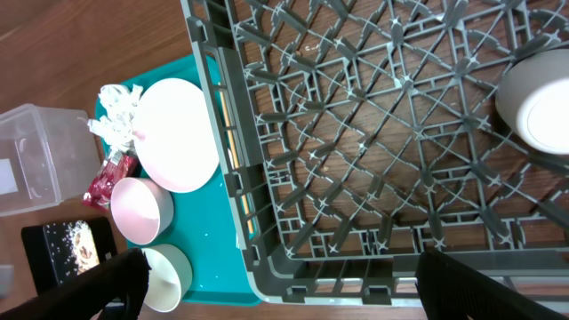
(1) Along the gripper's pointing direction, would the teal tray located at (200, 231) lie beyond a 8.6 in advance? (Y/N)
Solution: Y
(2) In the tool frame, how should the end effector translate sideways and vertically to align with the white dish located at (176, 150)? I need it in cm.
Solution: Left 17.9 cm / down 11.7 cm
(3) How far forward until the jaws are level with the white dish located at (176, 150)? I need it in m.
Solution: 0.371 m
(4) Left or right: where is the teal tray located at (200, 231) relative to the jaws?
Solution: Left
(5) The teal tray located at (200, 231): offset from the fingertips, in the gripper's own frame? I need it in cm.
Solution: Left 14.4 cm / down 25.2 cm / forward 33.0 cm
